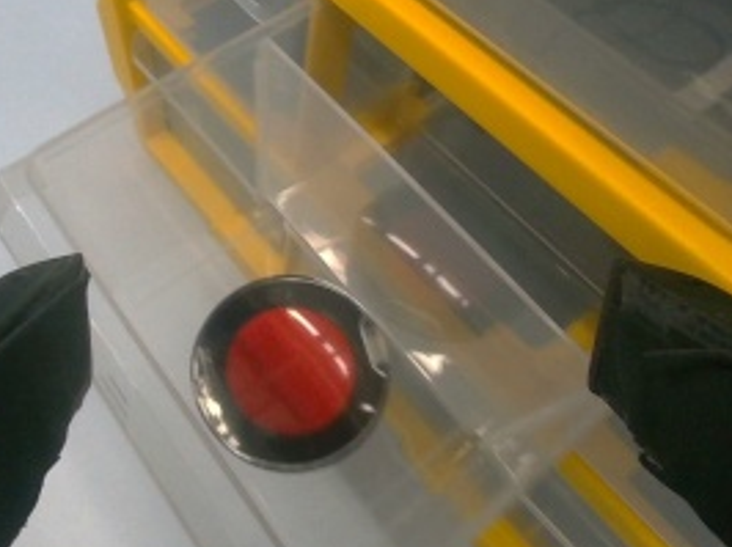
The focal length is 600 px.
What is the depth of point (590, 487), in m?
0.179
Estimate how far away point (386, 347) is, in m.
0.187
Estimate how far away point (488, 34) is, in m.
0.128
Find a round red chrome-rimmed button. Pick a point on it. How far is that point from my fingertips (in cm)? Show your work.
Where the fingertips would meet: pixel (327, 287), depth: about 11.2 cm
Round red chrome-rimmed button: pixel (287, 369), depth: about 18.4 cm
Forward = object depth - fingertip depth = 18.4 - 11.2 = 7.2 cm
Right of the fingertips: about -0.6 cm
Down from the fingertips: about 3.0 cm
Distance = sqrt(forward^2 + right^2 + down^2) = sqrt(7.2^2 + (-0.6)^2 + 3.0^2) = 7.8 cm
